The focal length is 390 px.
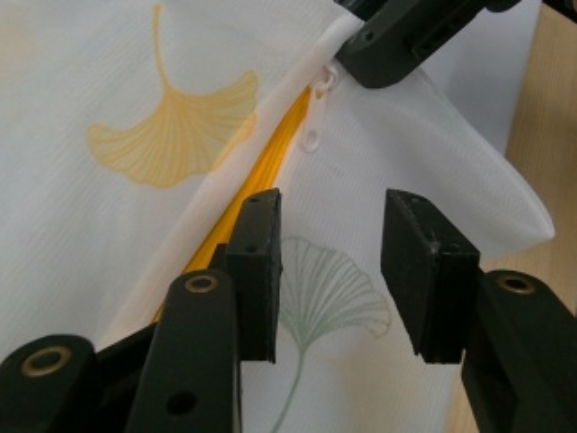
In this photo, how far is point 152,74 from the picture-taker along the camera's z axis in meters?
0.159

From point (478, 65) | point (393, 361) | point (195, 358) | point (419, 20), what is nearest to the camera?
point (195, 358)

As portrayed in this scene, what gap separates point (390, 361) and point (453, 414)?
35 mm

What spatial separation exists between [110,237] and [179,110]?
56 millimetres

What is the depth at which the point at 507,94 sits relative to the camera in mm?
234

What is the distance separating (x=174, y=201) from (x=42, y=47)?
0.082 m

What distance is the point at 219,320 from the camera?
0.063 metres

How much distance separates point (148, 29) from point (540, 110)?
232 mm

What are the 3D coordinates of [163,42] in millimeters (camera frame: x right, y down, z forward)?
(-52, -73, 163)

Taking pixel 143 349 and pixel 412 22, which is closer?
pixel 143 349

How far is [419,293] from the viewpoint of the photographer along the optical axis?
0.080 metres

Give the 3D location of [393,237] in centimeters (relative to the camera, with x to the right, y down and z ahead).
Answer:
(2.6, 0.5, 9.8)

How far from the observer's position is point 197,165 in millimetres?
150

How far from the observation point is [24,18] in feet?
0.509

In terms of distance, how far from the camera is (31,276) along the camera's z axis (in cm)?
12.4

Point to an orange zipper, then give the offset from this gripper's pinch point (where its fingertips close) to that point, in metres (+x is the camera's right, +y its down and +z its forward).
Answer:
[262, 175], offset (-0.021, -0.017, 0.038)

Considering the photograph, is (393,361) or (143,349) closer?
(143,349)

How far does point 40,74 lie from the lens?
5.87 inches
